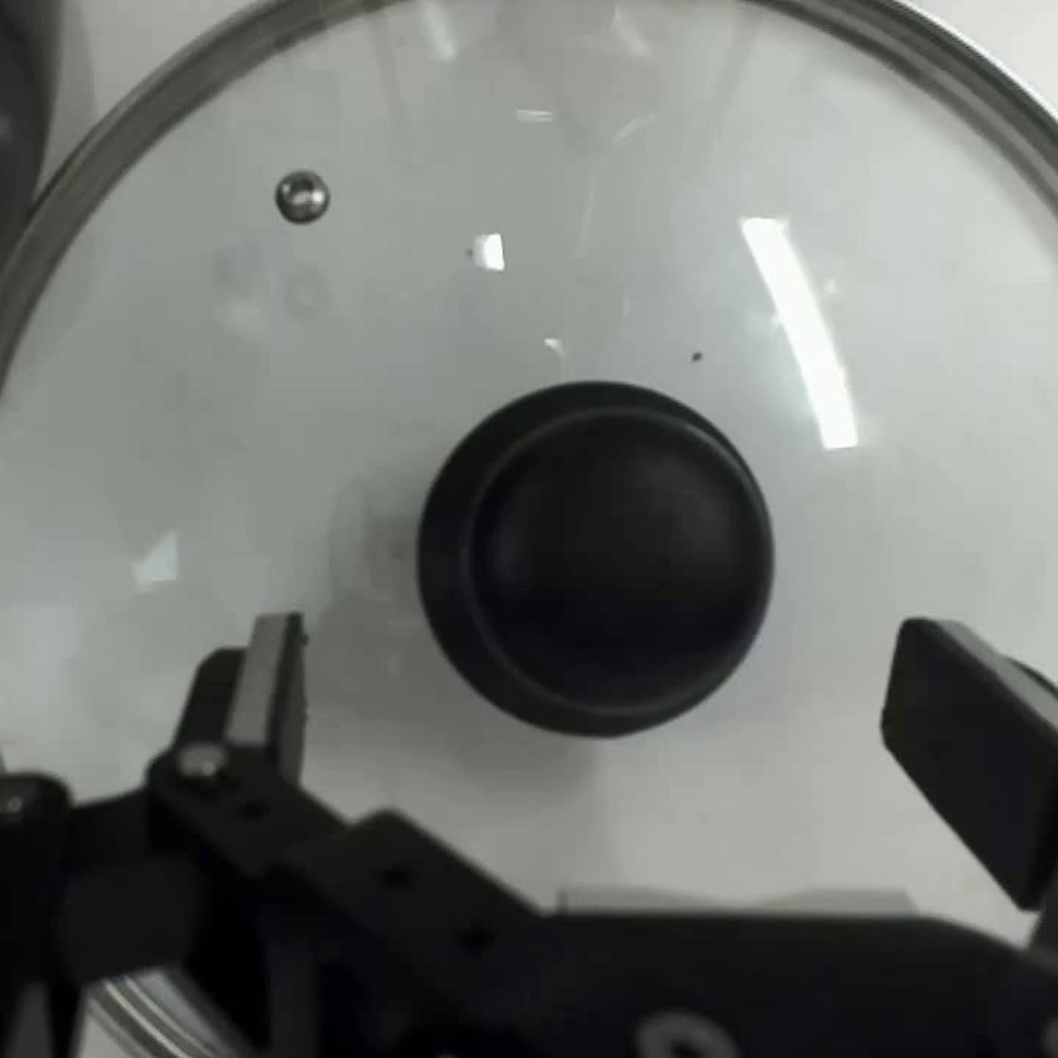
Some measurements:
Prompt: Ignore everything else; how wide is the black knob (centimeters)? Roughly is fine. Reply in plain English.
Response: That'd be about 5 cm.

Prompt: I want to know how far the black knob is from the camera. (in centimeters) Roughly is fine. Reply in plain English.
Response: Roughly 16 cm.

